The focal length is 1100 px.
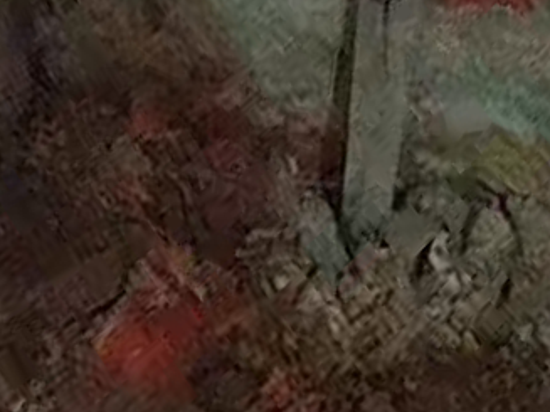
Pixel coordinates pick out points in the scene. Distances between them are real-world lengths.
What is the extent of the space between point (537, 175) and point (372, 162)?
5.39 inches

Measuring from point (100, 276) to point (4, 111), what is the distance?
157 millimetres

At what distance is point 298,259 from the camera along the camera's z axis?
94.8 centimetres

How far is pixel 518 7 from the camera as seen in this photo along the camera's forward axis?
0.738 m

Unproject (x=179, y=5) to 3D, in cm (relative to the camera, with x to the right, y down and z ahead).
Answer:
(-7.3, -15.4, 85.5)

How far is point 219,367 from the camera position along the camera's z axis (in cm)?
85.7

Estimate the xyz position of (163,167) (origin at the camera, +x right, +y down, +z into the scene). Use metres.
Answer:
(-0.096, -0.034, 0.965)

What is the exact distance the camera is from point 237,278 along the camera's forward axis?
0.943 m

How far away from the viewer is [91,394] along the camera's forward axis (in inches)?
34.72

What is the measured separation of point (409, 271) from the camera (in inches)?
36.38

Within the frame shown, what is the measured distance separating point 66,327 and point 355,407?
0.250 meters

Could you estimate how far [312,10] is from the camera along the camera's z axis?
0.810 m

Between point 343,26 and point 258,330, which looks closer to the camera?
point 343,26

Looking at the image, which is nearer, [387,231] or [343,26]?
[343,26]

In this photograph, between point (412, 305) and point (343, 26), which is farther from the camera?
point (412, 305)

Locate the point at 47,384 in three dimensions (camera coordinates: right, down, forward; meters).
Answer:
(-0.182, 0.143, 0.897)

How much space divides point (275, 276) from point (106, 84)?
0.720 ft

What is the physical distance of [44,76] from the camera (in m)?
0.933

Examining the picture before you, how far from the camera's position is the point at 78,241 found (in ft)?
3.089

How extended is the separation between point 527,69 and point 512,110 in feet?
0.152

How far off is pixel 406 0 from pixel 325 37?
89 mm
